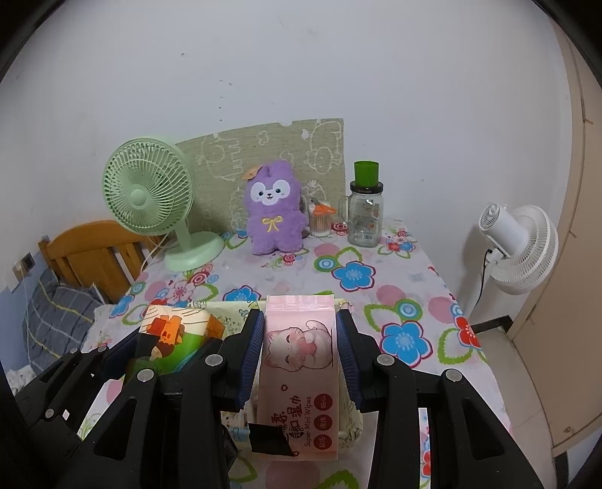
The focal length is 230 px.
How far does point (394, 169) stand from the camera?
0.541 meters

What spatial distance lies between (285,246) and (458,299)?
2.544 ft

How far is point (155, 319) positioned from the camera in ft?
0.404

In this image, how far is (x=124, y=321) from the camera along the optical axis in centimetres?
36.6

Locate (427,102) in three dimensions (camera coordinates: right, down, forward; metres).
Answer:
(0.333, -0.402, 0.430)

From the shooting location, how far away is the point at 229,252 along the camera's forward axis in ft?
1.810

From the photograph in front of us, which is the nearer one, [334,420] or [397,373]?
[397,373]

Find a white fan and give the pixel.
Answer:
[519,248]

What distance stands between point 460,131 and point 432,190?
20.3 cm

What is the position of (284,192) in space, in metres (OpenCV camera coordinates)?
(-0.033, -0.146, 0.498)

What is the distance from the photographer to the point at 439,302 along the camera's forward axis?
34.1cm

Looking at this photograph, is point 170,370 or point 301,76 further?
point 301,76

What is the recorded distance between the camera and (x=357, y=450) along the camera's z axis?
0.586 feet

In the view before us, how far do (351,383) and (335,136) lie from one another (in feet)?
1.814

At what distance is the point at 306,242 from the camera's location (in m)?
0.548

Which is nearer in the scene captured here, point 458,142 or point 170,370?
point 170,370

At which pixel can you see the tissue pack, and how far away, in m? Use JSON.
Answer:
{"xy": [173, 334], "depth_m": 0.114}

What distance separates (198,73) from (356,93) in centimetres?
39.6

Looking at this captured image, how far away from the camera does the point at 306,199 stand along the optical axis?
1.951 feet
